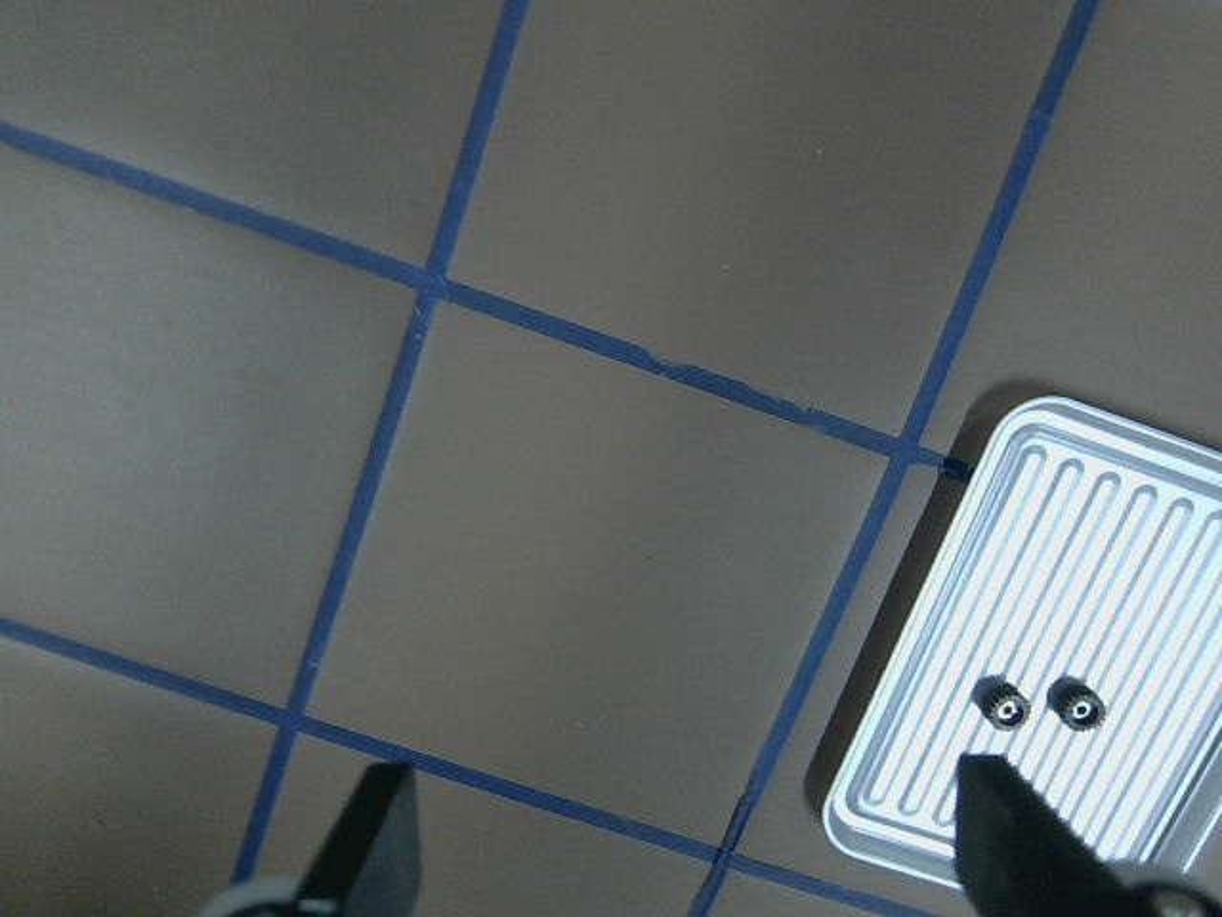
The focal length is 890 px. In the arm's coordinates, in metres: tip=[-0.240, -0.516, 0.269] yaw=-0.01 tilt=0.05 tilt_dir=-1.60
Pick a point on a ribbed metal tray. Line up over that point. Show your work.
Ribbed metal tray: pixel (1075, 568)
Where the gripper would land: (641, 484)
Gap right in the picture ≈ 0.215 m
Gap up in the picture ≈ -0.046 m
Picture right, in the arm's axes = (cos(yaw), sin(yaw)) = (cos(-0.01), sin(-0.01)) = (1.000, -0.010)
Picture up, in the arm's axes = (-sin(yaw), cos(yaw)) = (0.010, 1.000)
Move = gap right * picture right + gap up * picture up = 0.215 * (1.000, -0.010) + (-0.046) * (0.010, 1.000) = (0.215, -0.048) m
Target = tip + move = (-0.240, -0.516) + (0.215, -0.048) = (-0.025, -0.564) m
Length of the move = sqrt(0.215^2 + (-0.048)^2) = 0.220 m
Lined up already (within 0.02 m)? 0.220 >= 0.02, so no
